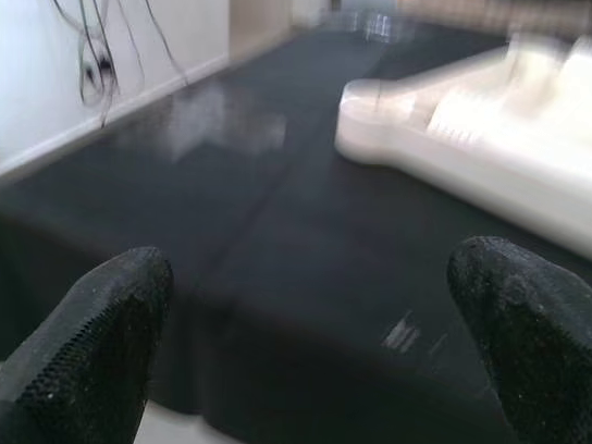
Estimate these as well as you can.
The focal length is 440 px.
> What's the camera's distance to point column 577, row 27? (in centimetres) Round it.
Approximately 89 centimetres.
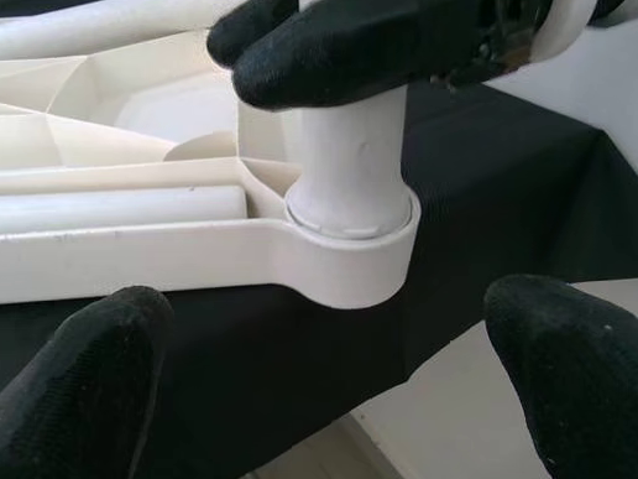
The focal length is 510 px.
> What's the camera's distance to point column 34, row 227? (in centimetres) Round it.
Approximately 22 centimetres.
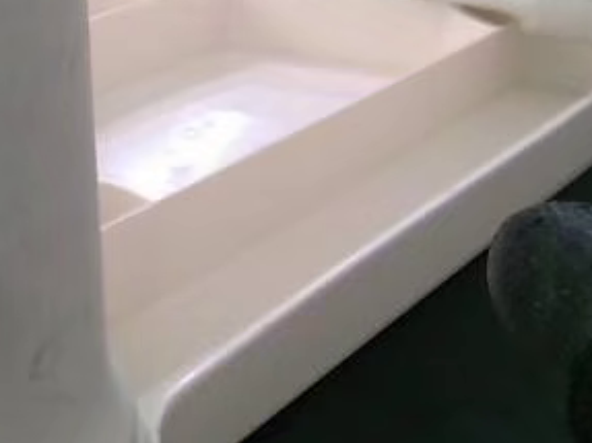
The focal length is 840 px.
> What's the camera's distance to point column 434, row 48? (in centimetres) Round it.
Approximately 31 centimetres.
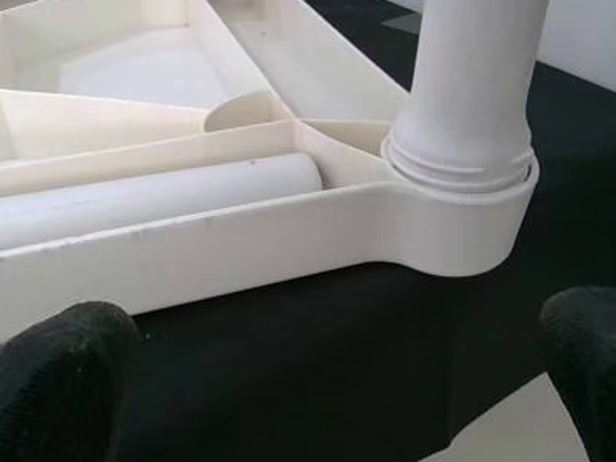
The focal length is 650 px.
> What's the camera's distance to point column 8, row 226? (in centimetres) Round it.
Approximately 22 centimetres.
